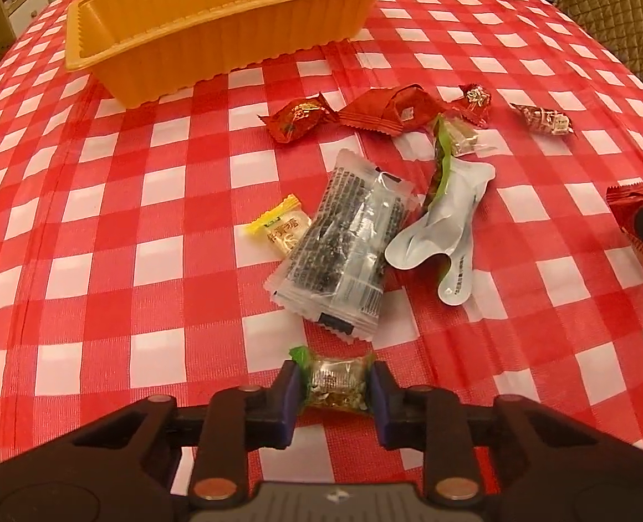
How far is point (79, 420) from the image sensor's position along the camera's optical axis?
0.523ft

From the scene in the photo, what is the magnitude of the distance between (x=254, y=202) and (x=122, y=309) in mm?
93

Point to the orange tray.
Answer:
[215, 38]

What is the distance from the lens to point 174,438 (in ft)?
0.281

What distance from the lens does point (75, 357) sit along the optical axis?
17.7cm

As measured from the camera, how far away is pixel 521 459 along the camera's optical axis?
66 millimetres

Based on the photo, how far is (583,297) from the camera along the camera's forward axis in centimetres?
19.1

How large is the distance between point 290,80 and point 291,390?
0.257 m

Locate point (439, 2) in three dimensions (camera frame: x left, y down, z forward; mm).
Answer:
(-138, -311, 410)

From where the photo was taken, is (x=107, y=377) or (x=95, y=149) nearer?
(x=107, y=377)

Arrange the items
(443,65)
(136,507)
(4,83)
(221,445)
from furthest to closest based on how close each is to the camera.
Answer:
(4,83), (443,65), (221,445), (136,507)

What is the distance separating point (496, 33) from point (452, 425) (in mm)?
433

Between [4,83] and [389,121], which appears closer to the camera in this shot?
[389,121]

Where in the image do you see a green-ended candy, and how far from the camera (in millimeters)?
(335, 388), 140 millimeters

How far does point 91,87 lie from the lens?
310mm

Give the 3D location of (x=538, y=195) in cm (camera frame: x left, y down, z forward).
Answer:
(-13.6, -4.2, 23.2)

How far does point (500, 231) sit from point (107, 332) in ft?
0.706

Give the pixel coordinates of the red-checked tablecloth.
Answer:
(70, 229)

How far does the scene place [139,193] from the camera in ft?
0.774

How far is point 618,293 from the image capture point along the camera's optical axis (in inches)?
7.57
